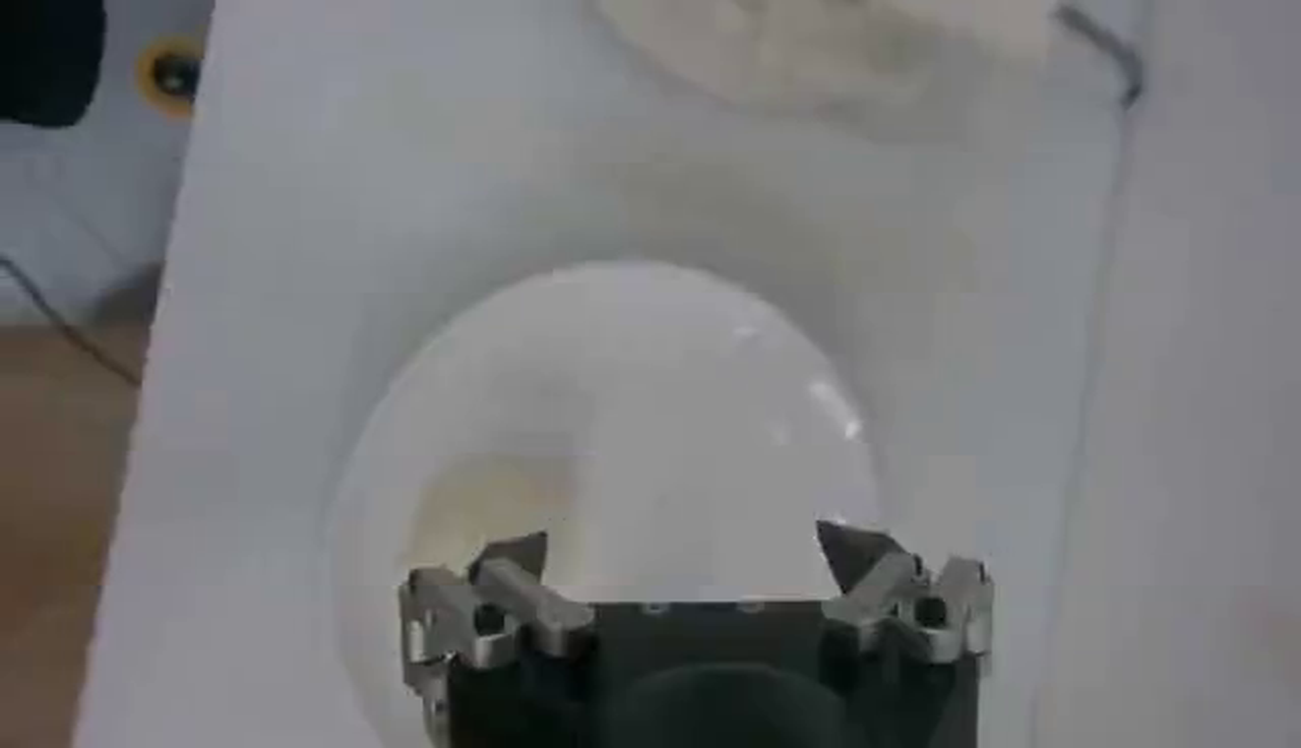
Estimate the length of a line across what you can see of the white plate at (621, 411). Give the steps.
Real size ≈ 28.7 cm
Edge pixels: (332, 565), (837, 378)
Size in the image = √((837 − 332)² + (565 − 378)²) = 539 px
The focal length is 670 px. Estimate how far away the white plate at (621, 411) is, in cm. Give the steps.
Distance = focal length × real size / size in the image = 670 × 28.7 / 539 = 35.7 cm
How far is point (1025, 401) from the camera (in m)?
0.474
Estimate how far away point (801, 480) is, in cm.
40.3
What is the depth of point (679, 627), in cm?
12.9
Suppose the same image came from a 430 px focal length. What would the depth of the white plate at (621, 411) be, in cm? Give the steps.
Distance = focal length × real size / size in the image = 430 × 28.7 / 539 = 22.9 cm
